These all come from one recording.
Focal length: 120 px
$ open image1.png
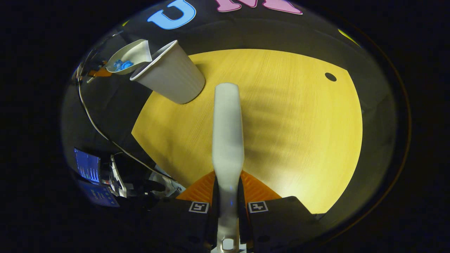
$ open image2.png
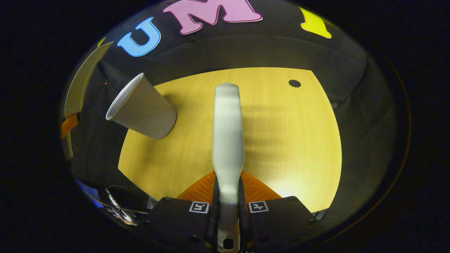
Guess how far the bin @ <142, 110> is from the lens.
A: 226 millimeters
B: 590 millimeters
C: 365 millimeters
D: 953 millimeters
A
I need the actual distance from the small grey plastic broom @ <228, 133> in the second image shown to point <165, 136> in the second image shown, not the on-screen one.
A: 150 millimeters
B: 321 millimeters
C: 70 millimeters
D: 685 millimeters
B
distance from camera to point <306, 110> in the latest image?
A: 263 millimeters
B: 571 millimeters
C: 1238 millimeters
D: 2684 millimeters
A
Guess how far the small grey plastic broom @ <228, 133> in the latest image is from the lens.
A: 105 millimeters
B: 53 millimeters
A
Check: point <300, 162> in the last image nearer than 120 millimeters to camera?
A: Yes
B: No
B
